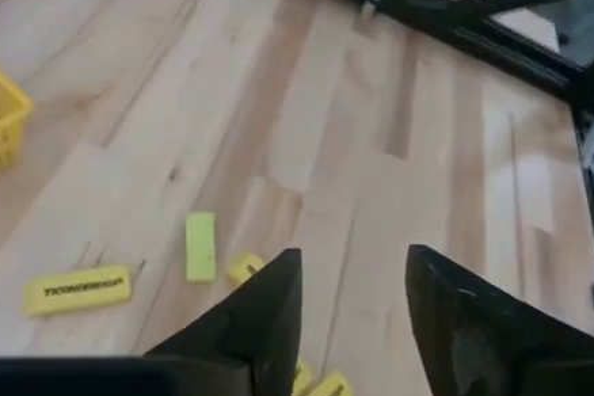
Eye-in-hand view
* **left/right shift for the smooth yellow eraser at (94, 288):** 152 mm left.
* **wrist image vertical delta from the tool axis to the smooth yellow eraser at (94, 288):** 98 mm down.
